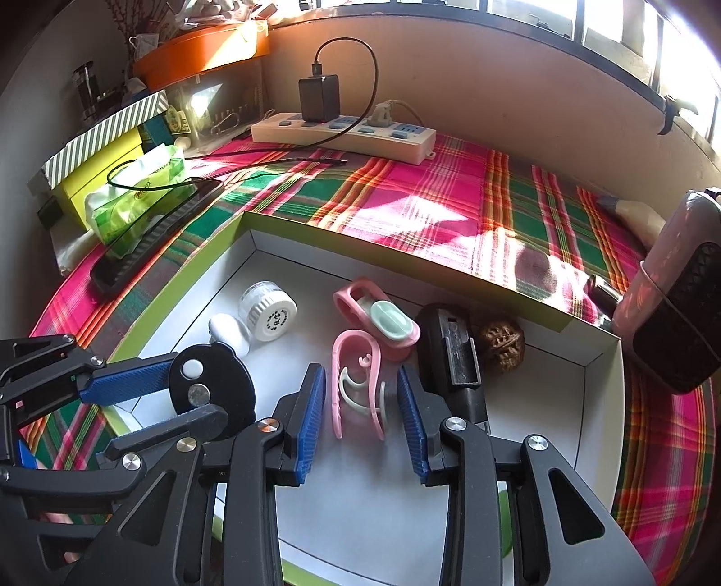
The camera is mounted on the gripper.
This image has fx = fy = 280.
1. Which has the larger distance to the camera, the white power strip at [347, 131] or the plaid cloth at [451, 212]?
the white power strip
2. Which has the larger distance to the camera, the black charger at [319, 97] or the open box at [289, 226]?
the black charger
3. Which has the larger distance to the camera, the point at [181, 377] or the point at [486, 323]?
the point at [486, 323]
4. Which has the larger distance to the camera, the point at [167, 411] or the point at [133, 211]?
the point at [133, 211]
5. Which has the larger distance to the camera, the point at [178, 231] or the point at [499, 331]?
the point at [178, 231]
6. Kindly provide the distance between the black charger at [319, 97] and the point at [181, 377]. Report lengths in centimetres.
33.7 centimetres
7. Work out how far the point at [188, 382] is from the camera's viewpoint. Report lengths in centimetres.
10.3 centimetres
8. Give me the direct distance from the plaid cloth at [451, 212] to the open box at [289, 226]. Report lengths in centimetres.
13.5 centimetres
